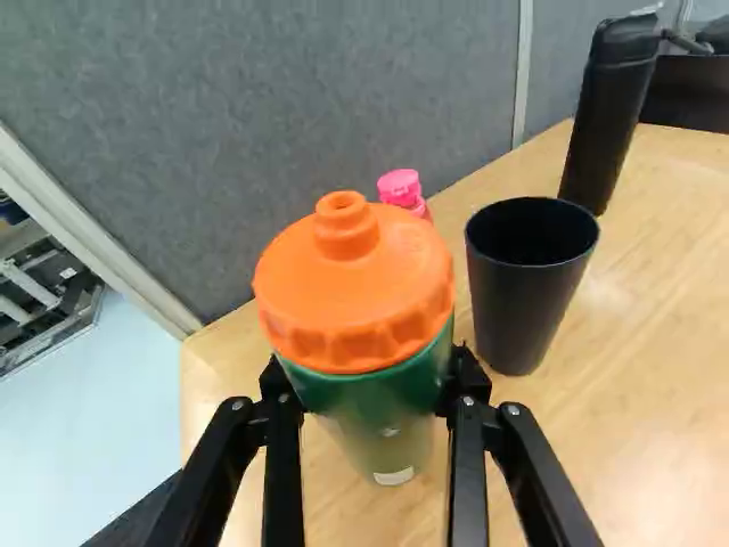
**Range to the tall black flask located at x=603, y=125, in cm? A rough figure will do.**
About 35 centimeters.

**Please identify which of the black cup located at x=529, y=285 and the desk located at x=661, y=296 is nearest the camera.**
The black cup sits closer.

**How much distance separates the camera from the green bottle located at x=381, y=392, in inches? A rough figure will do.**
Depth: 3 inches.

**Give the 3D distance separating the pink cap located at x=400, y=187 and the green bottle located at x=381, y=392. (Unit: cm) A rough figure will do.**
It's about 26 centimeters.

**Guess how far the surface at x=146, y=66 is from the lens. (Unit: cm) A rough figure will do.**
Looks like 31 centimeters.

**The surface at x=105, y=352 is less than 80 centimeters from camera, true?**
Nope.

